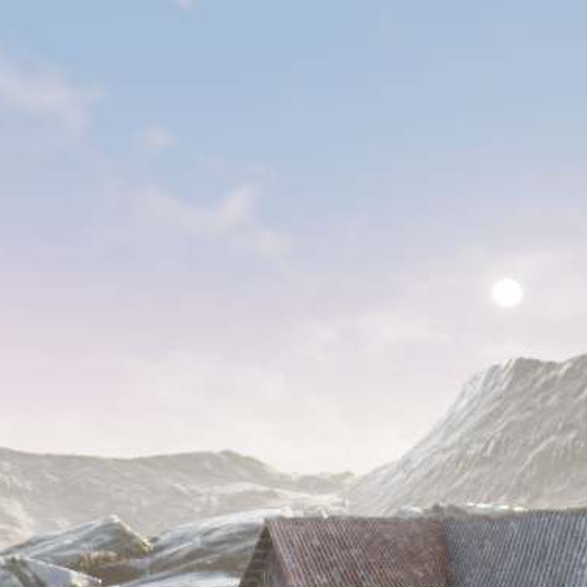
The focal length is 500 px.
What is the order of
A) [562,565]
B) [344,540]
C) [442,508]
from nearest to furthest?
[562,565], [344,540], [442,508]

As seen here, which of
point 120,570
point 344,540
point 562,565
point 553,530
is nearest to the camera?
point 562,565

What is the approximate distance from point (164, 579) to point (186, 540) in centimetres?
485

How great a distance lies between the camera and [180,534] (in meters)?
35.3

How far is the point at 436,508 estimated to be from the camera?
35261 millimetres

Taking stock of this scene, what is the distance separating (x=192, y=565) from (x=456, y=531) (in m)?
18.7

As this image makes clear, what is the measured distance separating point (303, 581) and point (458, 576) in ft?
19.3

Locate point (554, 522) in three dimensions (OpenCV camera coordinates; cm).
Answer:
(853, 756, 1516)

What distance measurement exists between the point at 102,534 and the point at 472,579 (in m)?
24.8

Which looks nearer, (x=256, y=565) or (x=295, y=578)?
(x=295, y=578)

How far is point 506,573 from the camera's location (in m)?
15.0

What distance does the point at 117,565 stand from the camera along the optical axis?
30124mm

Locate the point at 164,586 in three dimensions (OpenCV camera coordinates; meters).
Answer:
(-6.94, 16.29, 26.93)

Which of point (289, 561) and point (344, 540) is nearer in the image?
point (289, 561)

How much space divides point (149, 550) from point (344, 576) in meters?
23.5

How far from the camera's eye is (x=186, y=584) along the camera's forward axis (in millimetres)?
26448

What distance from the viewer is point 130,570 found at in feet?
99.0

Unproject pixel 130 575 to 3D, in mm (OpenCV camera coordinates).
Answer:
(-9777, 17416, 30091)

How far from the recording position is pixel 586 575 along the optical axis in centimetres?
1281

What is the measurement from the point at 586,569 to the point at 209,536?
25.2 m

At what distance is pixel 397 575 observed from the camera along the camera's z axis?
16.1 meters

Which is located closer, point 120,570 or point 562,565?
point 562,565

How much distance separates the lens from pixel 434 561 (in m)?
17.4
